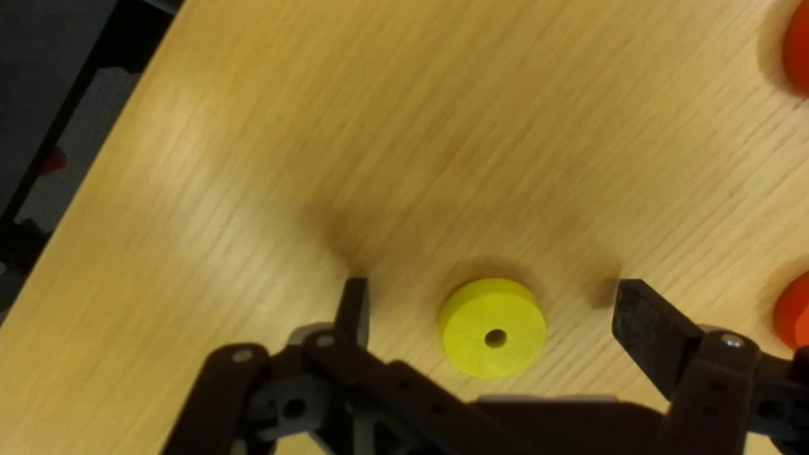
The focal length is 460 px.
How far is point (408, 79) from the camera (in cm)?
13.2
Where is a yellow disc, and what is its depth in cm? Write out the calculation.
Location: (490, 316)
Opposite edges: (442, 340), (541, 315)
Apparent size = sqrt((541 - 442)^2 + (340 - 315)^2) = 102 px
Actual size: about 3.4 cm
Depth = focal length * actual size / apparent size = 460 * 3.4 / 102 = 15.3 cm
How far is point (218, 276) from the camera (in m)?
0.155
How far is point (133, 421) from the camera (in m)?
0.178
